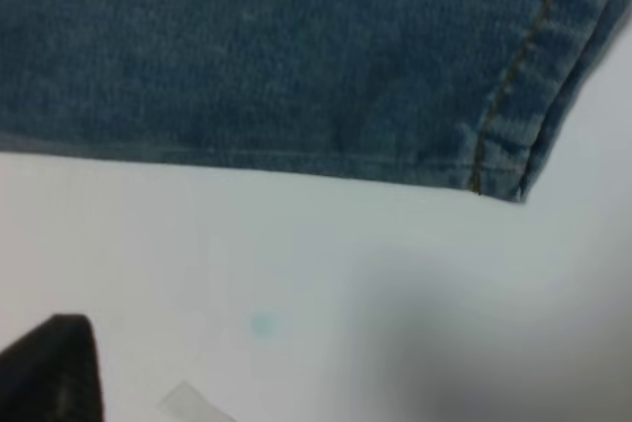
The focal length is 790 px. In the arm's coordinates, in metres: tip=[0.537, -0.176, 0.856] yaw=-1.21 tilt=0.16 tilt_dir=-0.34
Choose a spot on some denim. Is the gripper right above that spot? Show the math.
Denim: pixel (369, 12)
Going straight down, the gripper lands at: (347, 158)
Offset right in the picture ≈ 0.007 m
Offset up in the picture ≈ 0.043 m
Picture right, in the arm's axes = (cos(yaw), sin(yaw)) = (cos(-1.21), sin(-1.21)) = (0.353, -0.936)
Picture up, in the arm's axes = (-sin(yaw), cos(yaw)) = (0.936, 0.353)
Move = offset right × picture right + offset up × picture up = 0.007 × (0.353, -0.936) + 0.043 × (0.936, 0.353) = (0.043, 0.009) m
Goal = tip + move = (0.537, -0.176) + (0.043, 0.009) = (0.580, -0.167) m
Distance to move = √(0.043² + 0.009²) = 0.044 m
Lined up (within 0.02 m)? 0.044 ≥ 0.02, so no
